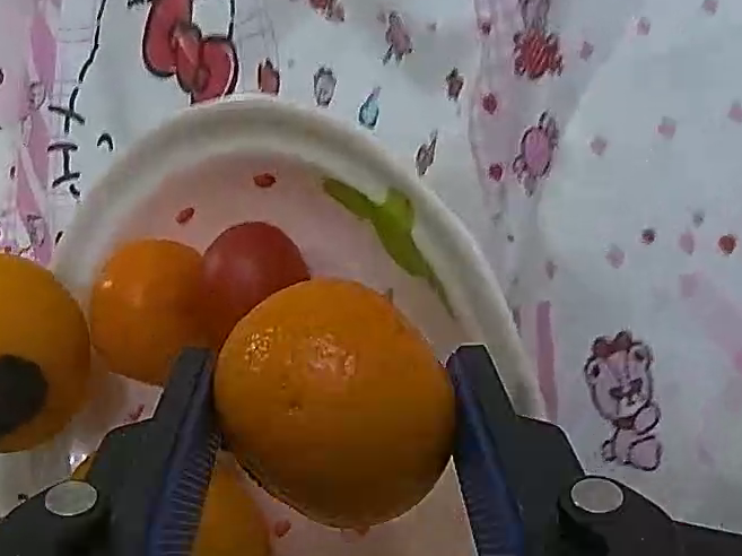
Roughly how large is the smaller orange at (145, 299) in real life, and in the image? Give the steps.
Actual size ≈ 4.2 cm
Edge pixels: (141, 240), (153, 384)
Size in the image = √((153 - 141)² + (384 - 240)²) = 144 px
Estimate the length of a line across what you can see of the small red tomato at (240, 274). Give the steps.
Actual size ≈ 2.9 cm
Edge pixels: (205, 302), (289, 237)
Size in the image = √((289 - 205)² + (302 - 237)²) = 106 px
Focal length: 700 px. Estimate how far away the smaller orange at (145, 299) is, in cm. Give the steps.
Depth = focal length × actual size / size in the image = 700 × 4.2 / 144 = 20.4 cm
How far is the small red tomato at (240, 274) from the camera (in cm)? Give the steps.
Depth = focal length × actual size / size in the image = 700 × 2.9 / 106 = 19.2 cm
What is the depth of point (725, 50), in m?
0.122
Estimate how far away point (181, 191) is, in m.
0.212
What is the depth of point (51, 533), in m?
0.068
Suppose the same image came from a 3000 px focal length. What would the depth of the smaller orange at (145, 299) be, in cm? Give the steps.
Depth = focal length × actual size / size in the image = 3000 × 4.2 / 144 = 87.5 cm
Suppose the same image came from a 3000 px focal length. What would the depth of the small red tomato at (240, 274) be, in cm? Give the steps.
Depth = focal length × actual size / size in the image = 3000 × 2.9 / 106 = 82.1 cm
